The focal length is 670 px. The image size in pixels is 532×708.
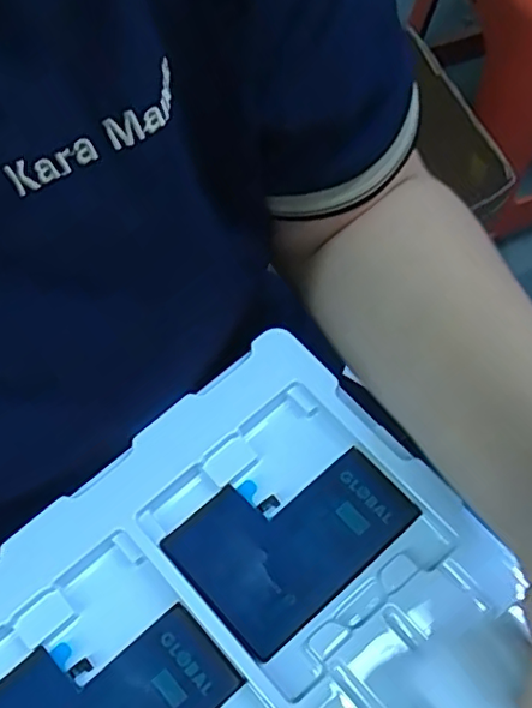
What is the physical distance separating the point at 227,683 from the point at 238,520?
6.6cm

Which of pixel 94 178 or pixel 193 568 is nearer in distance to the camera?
pixel 94 178

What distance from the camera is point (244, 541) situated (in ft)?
0.908

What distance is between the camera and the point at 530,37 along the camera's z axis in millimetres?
863

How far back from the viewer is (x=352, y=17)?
0.823 ft

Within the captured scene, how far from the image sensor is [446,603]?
10.09 inches

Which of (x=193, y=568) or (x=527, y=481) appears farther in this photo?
(x=193, y=568)

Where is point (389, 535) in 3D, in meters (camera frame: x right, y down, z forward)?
(0.052, 0.077, 0.275)

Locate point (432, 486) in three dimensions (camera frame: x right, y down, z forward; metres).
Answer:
(0.071, 0.057, 0.279)

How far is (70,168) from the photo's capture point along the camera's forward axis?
0.697 feet

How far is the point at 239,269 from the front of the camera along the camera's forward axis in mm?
305

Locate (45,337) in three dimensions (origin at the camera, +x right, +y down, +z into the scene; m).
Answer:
(-0.078, -0.005, 0.242)

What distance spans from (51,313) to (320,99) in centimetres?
12.5

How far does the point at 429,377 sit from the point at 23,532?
0.590 feet

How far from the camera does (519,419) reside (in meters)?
0.206

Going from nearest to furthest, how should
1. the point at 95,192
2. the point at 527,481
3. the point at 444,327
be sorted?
the point at 527,481
the point at 95,192
the point at 444,327

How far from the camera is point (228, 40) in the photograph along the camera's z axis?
8.61 inches

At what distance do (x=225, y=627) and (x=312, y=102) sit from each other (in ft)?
0.664

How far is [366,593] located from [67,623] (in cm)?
12.4

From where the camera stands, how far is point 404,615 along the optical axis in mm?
254

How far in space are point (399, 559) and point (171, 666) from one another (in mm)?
102

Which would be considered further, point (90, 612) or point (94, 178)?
point (90, 612)

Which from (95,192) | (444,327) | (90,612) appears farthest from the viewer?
(90,612)
